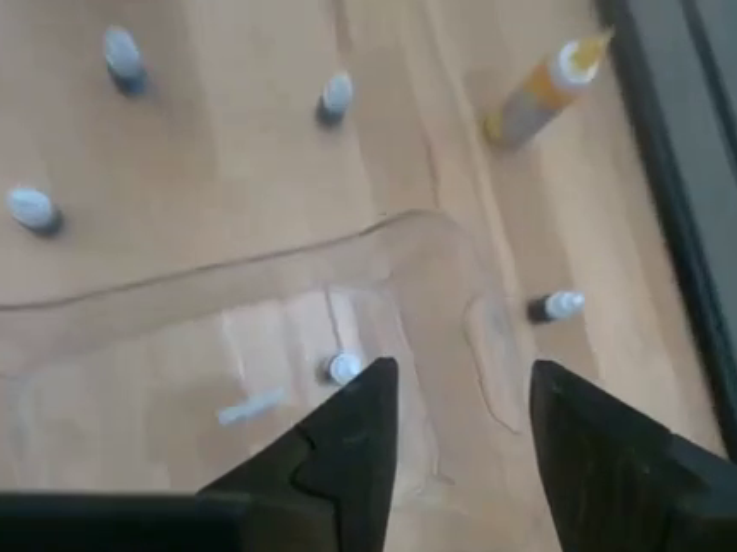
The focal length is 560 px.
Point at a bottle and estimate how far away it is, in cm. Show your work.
Location: (563, 74)
Endpoints: (533, 70), (568, 105)
Size in pixels = sqrt((568 - 533)**2 + (105 - 70)**2) = 49 px
Physical size ~ 3.2 cm
Depth = focal length * physical size / size in pixels = 560 * 3.2 / 49 = 36.6 cm
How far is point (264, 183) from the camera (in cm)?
36.2
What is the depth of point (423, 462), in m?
0.364
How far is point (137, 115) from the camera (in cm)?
34.2
